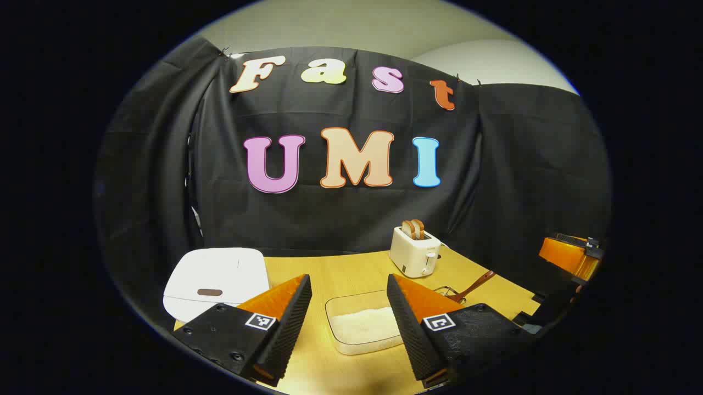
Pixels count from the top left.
How far off is the spot at (400, 286) from whoever took this picture (cm)?
=> Roughly 11.6 cm
What is the distance between the spot at (441, 305) and the worktop at (341, 269), measured point to point (cm)?
=> Roughly 58.9 cm
I'd like the distance from the camera to the cream toaster at (414, 252). [cm]
=> Roughly 50.3 cm
Could you figure out which of the spot at (441, 305) and the worktop at (341, 269) is farther away?
=> The worktop at (341, 269)
closest to cam between the spot at (396, 157) and the spot at (424, 236)?
=> The spot at (424, 236)
camera distance: the spot at (336, 261) less than the spot at (464, 220)?
=> Yep
